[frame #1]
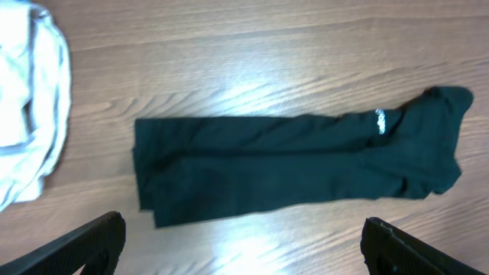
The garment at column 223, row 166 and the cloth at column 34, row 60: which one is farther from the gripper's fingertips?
The cloth.
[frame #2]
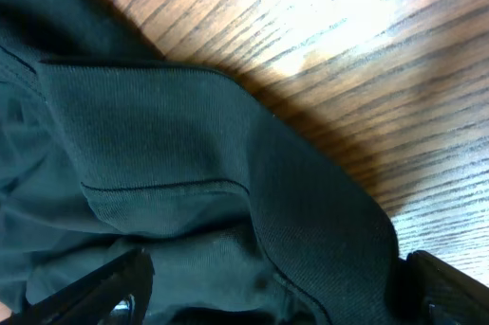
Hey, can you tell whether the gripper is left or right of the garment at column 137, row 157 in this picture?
Right.
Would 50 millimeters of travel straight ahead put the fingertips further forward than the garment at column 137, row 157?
No.
